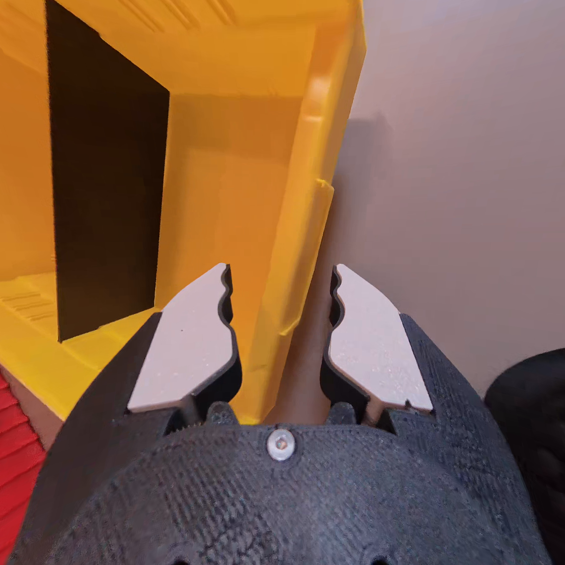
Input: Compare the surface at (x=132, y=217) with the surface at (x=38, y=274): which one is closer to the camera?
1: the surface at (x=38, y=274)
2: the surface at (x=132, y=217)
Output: 2
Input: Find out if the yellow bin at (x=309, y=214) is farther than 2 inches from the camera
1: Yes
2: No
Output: 1
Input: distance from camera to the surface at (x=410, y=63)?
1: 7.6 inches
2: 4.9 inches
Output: 2
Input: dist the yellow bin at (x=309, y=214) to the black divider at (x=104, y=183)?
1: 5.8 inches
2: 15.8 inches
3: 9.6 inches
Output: 1
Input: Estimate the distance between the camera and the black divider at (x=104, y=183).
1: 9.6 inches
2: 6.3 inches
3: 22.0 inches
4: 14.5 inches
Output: 2
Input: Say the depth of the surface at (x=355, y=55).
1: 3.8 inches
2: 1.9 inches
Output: 1
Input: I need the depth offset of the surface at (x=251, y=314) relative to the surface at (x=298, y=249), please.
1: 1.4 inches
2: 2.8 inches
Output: 2
